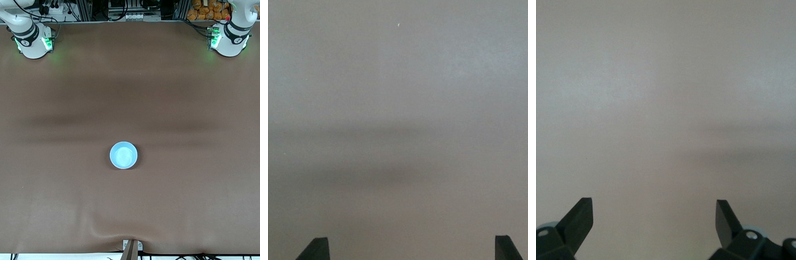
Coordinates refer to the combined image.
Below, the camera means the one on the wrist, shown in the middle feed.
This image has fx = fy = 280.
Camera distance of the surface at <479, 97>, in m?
I'd say 0.574 m.
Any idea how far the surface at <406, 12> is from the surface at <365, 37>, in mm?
About 97 mm, straight-line.
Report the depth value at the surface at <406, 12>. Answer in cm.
Close to 57.1 cm.
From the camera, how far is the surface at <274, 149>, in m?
Maybe 0.656 m.
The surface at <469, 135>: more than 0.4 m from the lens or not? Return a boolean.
True
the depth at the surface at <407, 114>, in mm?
It's 602 mm away.
